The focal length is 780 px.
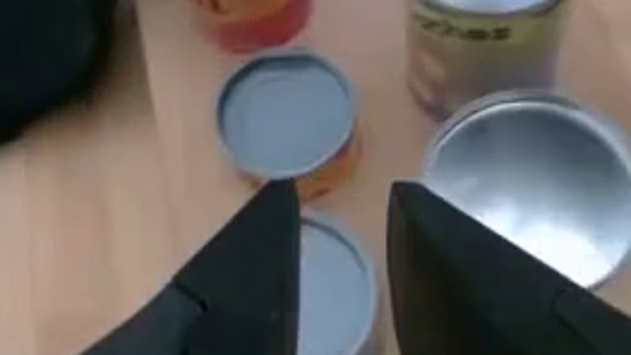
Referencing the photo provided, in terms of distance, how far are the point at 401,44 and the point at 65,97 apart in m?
0.196

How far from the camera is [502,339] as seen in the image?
7.0 cm

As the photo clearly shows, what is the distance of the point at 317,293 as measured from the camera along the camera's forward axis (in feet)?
0.954

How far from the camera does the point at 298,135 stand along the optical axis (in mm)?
348

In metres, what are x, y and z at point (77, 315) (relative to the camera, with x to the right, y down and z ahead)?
(-0.123, 0.070, 0.403)

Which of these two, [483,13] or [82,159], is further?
[82,159]

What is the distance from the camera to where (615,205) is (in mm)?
245

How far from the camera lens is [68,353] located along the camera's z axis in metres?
0.396

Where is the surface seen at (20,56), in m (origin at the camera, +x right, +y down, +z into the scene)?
(-0.176, -0.072, 0.446)

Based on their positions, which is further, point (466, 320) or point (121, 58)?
point (121, 58)

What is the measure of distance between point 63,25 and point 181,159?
14.0cm

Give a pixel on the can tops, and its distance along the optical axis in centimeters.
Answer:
(536,188), 25.1 centimeters

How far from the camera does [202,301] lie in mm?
70

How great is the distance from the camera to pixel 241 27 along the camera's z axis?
0.375 meters

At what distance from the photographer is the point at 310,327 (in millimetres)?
286

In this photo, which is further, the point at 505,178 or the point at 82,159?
the point at 82,159

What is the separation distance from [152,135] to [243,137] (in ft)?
0.356

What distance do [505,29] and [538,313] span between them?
227 millimetres
